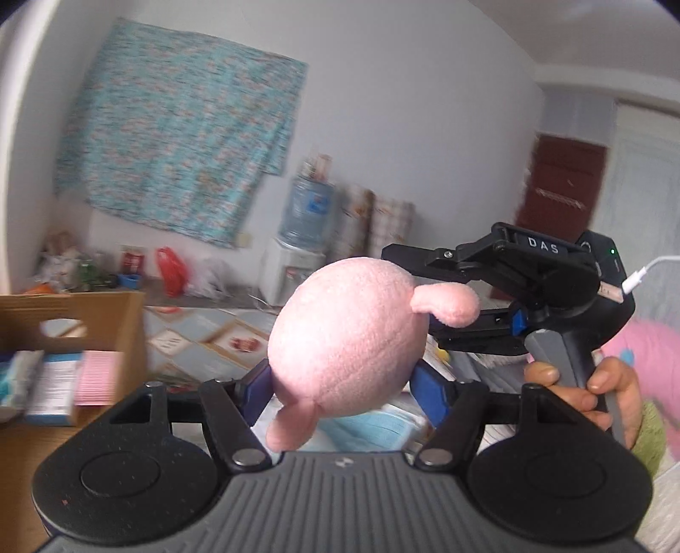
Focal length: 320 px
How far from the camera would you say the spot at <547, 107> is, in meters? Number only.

2.251

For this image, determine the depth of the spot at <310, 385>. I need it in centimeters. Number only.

12.2

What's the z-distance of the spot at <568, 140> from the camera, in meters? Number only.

2.100

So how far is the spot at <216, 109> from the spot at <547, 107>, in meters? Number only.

2.918

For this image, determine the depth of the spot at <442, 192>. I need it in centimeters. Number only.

225.4

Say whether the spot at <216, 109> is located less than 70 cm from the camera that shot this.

No

